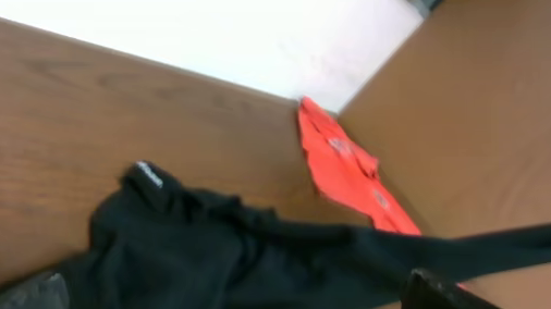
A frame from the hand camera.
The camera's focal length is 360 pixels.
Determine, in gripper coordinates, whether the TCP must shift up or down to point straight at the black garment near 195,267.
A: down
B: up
A
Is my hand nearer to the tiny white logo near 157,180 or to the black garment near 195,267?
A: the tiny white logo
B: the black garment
B
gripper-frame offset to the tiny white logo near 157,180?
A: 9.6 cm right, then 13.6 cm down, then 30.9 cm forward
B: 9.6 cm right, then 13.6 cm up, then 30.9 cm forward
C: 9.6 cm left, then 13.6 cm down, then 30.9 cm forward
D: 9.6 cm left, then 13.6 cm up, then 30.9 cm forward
C
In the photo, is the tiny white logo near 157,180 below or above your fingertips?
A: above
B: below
A
